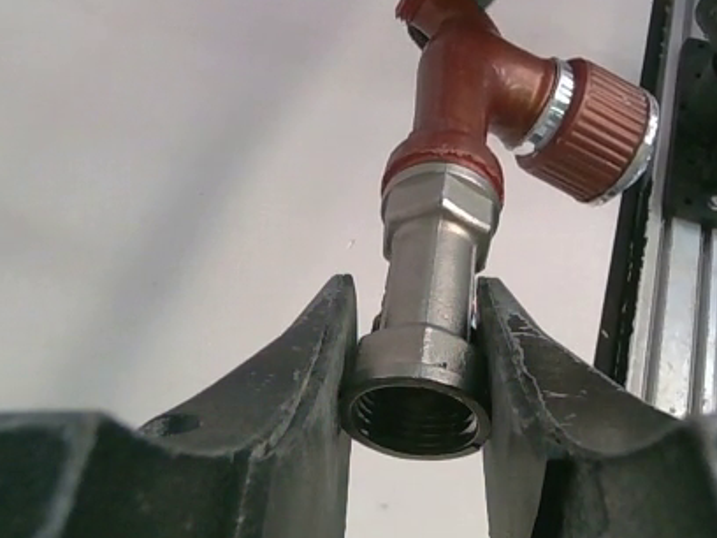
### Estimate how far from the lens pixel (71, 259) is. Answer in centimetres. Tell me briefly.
Pixel (71, 259) has a depth from the camera of 47.4 centimetres.

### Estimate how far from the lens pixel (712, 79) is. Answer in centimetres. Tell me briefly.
Pixel (712, 79) has a depth from the camera of 47.8 centimetres.

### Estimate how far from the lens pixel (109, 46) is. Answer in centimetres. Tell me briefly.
Pixel (109, 46) has a depth from the camera of 57.6 centimetres.

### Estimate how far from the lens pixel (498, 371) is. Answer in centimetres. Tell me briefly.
Pixel (498, 371) has a depth from the camera of 10.0 centimetres.

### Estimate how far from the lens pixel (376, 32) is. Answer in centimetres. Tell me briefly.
Pixel (376, 32) has a depth from the camera of 58.7 centimetres.

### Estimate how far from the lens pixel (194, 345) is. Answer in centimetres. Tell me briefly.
Pixel (194, 345) has a depth from the camera of 44.3 centimetres.

